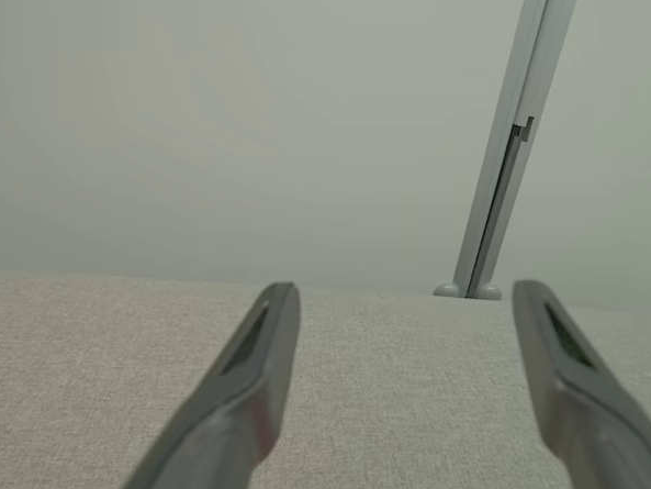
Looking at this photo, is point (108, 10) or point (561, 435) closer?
point (561, 435)

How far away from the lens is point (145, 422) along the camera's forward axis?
0.30 m

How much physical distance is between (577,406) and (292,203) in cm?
66.5

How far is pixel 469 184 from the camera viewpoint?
2.393 feet

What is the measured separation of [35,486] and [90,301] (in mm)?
182

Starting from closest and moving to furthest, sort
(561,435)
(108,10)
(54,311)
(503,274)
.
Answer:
(561,435)
(54,311)
(108,10)
(503,274)

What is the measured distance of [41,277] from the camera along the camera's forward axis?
46.3 cm

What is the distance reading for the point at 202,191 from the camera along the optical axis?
715mm

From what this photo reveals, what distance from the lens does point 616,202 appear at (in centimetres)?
75.8

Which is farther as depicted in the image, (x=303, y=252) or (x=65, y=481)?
(x=303, y=252)

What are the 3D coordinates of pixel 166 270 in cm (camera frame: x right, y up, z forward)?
(-20.6, -3.5, 75.5)

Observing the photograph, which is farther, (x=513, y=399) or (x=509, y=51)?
(x=509, y=51)

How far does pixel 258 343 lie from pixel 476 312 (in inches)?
16.06

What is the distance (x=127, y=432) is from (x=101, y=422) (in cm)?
1.6

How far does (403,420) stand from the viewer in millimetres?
315

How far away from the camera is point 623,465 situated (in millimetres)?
60

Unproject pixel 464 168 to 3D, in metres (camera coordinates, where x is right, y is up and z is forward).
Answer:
(0.189, 0.104, 0.719)

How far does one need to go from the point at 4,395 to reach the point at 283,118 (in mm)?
450

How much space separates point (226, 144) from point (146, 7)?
0.548 feet

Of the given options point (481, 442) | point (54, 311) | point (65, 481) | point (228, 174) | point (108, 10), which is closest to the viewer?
point (65, 481)

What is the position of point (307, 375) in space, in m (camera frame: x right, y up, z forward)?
(-0.011, -0.084, 0.351)

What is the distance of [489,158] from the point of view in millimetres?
720

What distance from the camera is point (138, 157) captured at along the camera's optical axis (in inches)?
27.27
